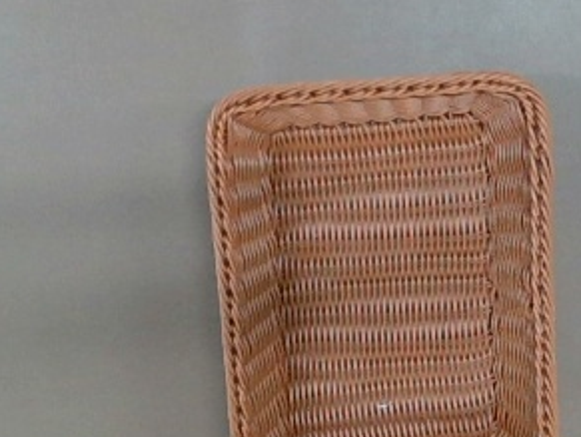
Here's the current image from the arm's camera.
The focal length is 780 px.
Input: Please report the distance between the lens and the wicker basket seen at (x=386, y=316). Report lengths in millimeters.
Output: 615
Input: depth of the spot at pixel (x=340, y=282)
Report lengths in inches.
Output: 24
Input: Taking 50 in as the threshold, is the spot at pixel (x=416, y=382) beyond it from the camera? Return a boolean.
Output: False
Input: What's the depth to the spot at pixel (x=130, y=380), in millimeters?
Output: 654
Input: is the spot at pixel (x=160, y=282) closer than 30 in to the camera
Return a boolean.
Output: True
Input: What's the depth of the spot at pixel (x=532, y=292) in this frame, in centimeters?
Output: 54
